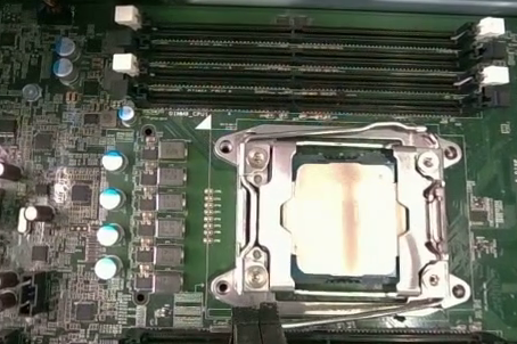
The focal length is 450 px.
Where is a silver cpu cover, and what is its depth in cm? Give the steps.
Pixel: (341, 205)
Opposite edges: (236, 223), (446, 218)
Size in pixels = √((446 − 236)² + (223 − 218)²) = 210 px
Physical size ≈ 8.3 cm
Distance = focal length × physical size ÷ size in pixels = 450 × 8.3 ÷ 210 = 17.8 cm
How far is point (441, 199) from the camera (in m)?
0.180
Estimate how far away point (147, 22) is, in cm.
18.2
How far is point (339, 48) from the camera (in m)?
0.192
